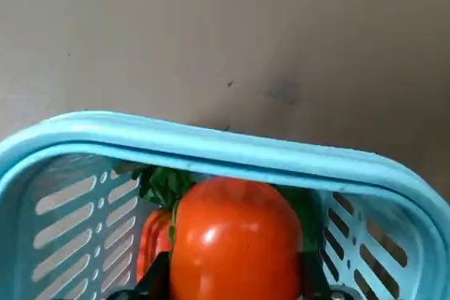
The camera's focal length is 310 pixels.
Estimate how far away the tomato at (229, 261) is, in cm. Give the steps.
Physical size ~ 5.4 cm
Edges: (172, 259), (299, 264)
Size in pixels = sqrt((299 - 172)**2 + (264 - 259)**2) = 127 px
Distance = focal length * physical size / size in pixels = 310 * 5.4 / 127 = 13.2 cm
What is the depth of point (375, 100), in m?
0.256
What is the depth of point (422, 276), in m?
0.134
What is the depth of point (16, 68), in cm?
24.7
